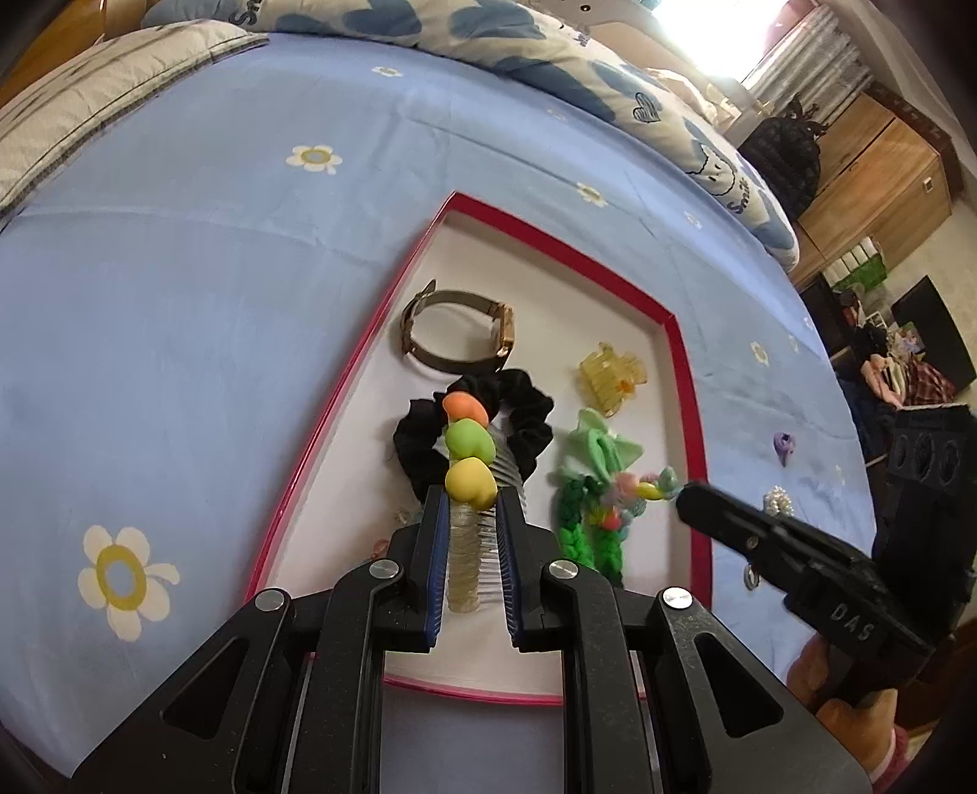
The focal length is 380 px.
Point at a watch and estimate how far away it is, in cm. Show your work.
Pixel: (504, 329)
Edge pixels: (401, 313), (511, 350)
Size in pixels = √((511 - 401)² + (350 - 313)²) = 116 px
True size ≈ 6.1 cm
Distance = focal length × true size / size in pixels = 380 × 6.1 / 116 = 20.0 cm
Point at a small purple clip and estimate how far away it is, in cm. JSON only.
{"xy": [785, 442], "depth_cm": 33.5}
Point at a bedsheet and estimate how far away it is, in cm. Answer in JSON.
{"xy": [191, 282], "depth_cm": 15.4}
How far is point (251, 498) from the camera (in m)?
0.127
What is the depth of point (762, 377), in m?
0.398
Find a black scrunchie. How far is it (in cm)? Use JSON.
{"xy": [425, 467], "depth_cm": 15.1}
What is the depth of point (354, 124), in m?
0.282
